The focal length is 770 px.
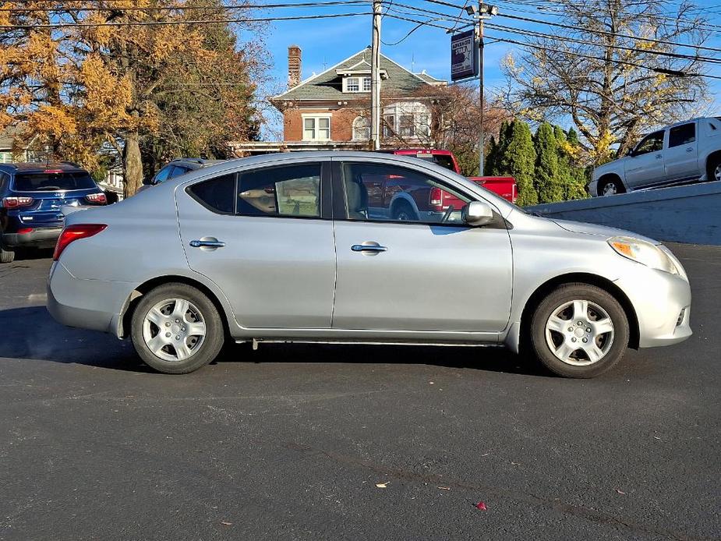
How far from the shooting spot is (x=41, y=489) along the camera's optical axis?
12.6 ft

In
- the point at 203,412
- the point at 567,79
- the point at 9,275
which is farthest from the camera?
the point at 567,79

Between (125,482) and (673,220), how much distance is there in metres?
14.2

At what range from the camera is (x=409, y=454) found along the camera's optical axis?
425 centimetres

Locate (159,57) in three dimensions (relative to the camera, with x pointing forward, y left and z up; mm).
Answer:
(29672, 7763, 8229)

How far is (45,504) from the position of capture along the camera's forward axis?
3.66m

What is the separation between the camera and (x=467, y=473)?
3.99 m

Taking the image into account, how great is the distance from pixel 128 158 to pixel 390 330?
2914 cm

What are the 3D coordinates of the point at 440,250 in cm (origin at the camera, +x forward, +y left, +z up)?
(572, -60, 15)

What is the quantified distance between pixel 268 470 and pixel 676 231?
13.7 metres

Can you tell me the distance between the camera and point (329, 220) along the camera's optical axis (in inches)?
230

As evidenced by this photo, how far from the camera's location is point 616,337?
18.7ft

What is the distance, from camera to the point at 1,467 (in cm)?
413

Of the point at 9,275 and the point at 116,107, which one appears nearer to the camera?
the point at 9,275

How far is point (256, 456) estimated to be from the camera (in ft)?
14.0

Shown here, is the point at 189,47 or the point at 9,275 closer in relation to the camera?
the point at 9,275

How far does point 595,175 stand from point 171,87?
19.7m

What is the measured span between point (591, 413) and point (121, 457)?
2.92 m

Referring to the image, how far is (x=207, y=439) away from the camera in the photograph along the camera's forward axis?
4.53 metres

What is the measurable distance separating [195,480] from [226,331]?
2234 mm

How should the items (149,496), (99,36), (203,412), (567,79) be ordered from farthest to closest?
(567,79) → (99,36) → (203,412) → (149,496)

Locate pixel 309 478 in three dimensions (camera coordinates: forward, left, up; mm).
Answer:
(3947, 260, -1067)

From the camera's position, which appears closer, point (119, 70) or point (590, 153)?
point (119, 70)
